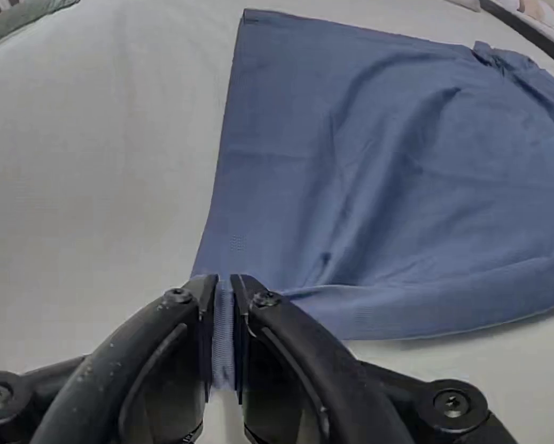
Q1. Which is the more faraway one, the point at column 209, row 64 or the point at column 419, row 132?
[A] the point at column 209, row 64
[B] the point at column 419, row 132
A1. [A] the point at column 209, row 64

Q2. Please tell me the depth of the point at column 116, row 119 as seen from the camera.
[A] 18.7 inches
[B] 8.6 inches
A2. [B] 8.6 inches

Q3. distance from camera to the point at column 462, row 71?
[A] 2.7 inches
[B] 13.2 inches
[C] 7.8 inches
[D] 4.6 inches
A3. [B] 13.2 inches

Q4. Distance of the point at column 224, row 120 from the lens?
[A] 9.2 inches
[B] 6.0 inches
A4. [A] 9.2 inches

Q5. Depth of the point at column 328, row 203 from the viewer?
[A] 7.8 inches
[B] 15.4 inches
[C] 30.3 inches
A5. [A] 7.8 inches

